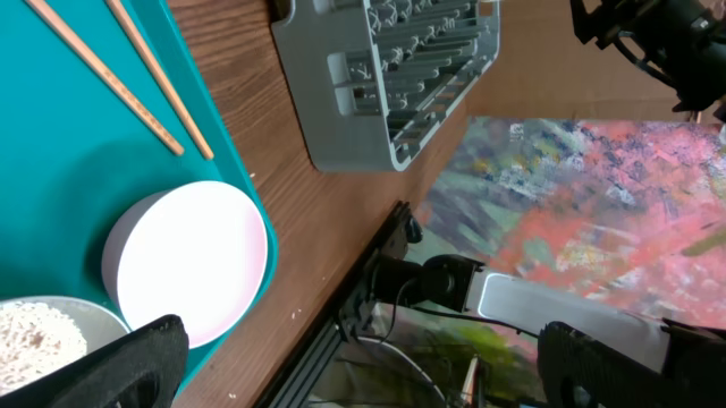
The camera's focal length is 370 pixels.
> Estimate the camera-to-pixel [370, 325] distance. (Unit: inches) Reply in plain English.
Close to 21.0 in.
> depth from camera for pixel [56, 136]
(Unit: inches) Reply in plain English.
It's roughly 8.6 in from the lens.
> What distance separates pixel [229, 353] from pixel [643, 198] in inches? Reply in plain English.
Around 37.7 in.
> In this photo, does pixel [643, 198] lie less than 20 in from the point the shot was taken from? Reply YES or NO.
NO
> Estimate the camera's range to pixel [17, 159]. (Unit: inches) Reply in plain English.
Pixel [17, 159] sits about 8.0 in away.
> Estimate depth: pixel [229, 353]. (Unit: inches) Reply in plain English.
14.0 in.
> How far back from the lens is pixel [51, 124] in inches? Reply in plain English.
Its depth is about 8.5 in.
